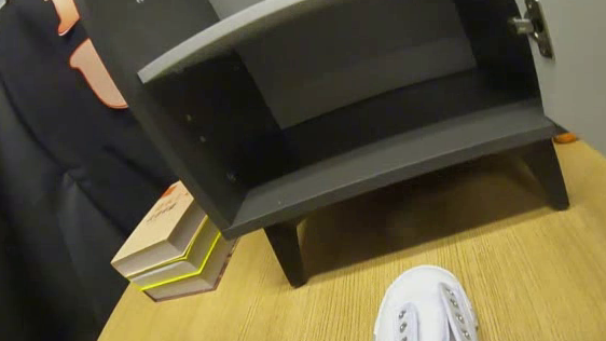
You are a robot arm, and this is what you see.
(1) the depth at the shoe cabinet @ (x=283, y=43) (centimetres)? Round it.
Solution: 54 centimetres
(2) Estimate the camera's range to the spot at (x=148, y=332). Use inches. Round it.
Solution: 18 inches
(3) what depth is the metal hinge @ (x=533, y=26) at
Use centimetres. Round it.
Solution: 21 centimetres
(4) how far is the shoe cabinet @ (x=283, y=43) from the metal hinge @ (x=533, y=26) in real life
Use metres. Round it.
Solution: 0.39 metres
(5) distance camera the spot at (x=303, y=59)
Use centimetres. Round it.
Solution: 55 centimetres
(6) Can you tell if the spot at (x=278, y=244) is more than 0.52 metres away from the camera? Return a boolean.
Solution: false
